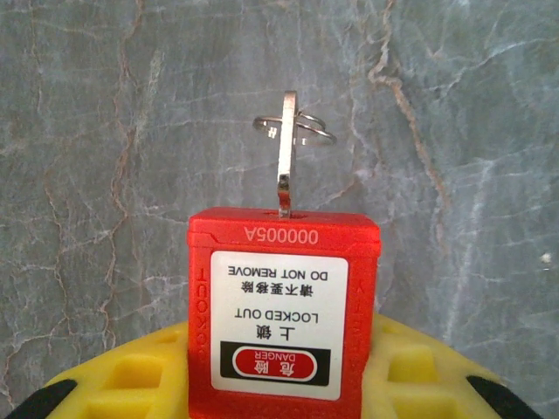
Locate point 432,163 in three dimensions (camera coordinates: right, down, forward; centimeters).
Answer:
(5.2, -1.5, 11.4)

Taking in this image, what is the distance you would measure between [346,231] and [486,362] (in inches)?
3.21

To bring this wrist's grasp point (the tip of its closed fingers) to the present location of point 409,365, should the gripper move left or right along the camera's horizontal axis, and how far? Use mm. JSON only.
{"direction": "right", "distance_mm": 26}

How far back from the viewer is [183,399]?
6.0cm

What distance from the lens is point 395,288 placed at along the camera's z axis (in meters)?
0.111

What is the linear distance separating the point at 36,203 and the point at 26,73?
4.8 centimetres

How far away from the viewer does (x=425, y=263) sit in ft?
0.365

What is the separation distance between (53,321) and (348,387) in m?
0.104

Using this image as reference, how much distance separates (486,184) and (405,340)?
6.6 centimetres

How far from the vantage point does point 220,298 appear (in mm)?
69

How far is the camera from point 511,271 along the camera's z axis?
10.9 cm

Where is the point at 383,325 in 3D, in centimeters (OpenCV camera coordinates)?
(2.7, 2.8, 8.4)

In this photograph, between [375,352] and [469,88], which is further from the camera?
[469,88]

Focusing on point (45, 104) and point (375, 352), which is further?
point (45, 104)

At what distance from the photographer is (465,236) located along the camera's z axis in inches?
4.38

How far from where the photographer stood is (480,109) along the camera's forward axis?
114mm

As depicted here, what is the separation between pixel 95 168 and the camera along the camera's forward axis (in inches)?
4.75

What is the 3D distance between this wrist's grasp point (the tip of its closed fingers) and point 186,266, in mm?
42

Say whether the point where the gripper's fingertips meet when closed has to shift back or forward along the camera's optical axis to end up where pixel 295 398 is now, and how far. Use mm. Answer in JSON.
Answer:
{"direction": "back", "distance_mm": 23}

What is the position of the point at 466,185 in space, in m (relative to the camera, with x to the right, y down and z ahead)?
(0.063, -0.008, 0.112)

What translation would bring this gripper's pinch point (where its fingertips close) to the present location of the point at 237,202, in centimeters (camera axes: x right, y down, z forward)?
(-1.4, -3.7, 2.3)

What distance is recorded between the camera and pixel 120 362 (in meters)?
0.069

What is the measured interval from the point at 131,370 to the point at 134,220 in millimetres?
59

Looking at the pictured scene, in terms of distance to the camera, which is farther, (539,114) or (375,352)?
(539,114)
